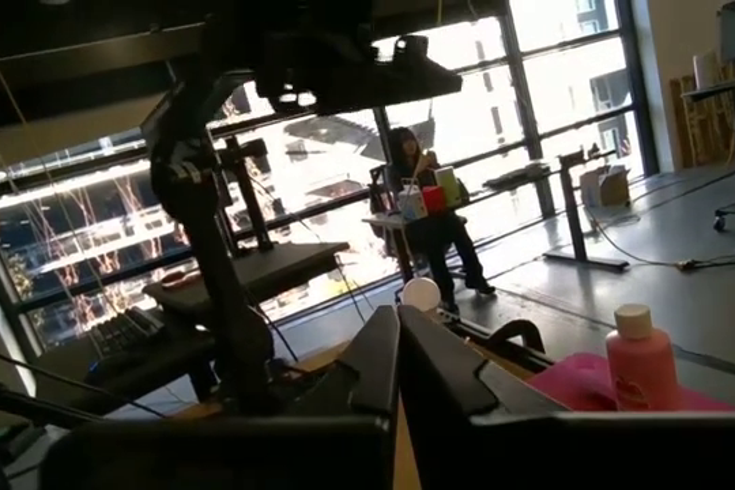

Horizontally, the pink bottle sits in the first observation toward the right.
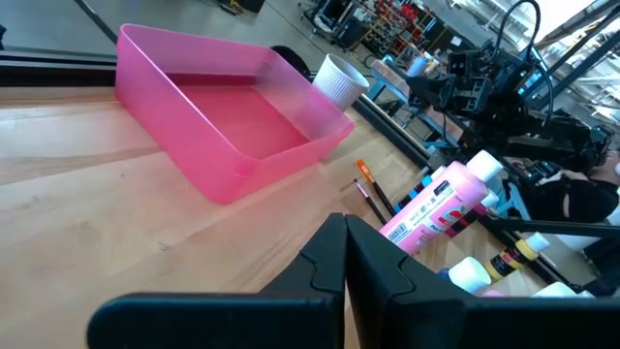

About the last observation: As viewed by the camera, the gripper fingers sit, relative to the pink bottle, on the left.
